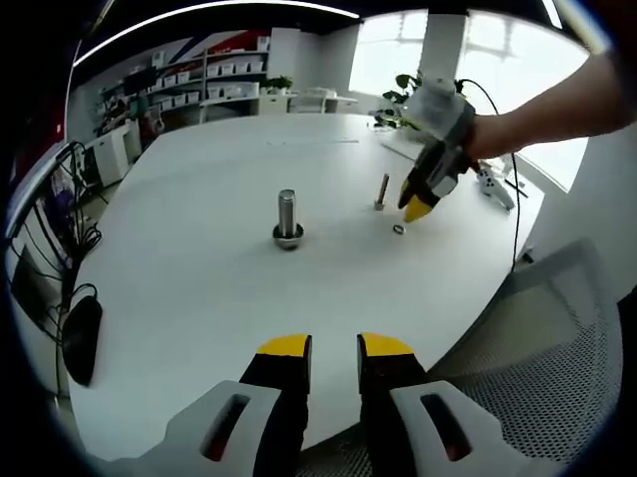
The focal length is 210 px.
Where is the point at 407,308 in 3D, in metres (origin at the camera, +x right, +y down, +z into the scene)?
(0.092, 0.073, 0.197)

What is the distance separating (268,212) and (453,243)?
0.952ft

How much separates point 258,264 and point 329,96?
334.7 centimetres

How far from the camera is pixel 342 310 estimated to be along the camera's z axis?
19.4 centimetres

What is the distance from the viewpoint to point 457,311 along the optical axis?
19.4 cm

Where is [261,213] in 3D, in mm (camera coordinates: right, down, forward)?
(-83, -37, 298)

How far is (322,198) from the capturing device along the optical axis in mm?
341

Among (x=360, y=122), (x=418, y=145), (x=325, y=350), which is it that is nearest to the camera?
(x=325, y=350)

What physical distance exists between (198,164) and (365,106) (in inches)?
180.91

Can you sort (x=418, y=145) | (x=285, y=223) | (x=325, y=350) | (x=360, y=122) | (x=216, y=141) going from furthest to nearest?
(x=360, y=122) → (x=418, y=145) → (x=216, y=141) → (x=285, y=223) → (x=325, y=350)

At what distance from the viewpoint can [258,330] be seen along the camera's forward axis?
0.170 m

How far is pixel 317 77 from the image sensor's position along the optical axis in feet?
13.371

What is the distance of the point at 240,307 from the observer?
0.609 ft

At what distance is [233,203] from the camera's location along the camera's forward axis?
0.314m

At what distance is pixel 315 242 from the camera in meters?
0.261

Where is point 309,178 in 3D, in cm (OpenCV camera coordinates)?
(-1.9, -11.5, 39.3)

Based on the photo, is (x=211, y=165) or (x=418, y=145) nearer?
(x=211, y=165)

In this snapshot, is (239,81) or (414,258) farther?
(239,81)

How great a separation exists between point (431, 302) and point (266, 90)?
3.608 metres

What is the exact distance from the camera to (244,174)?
1.286 ft

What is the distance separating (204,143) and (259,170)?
336 millimetres

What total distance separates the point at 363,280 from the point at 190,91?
557.6 centimetres

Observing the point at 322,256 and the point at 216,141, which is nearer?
the point at 322,256
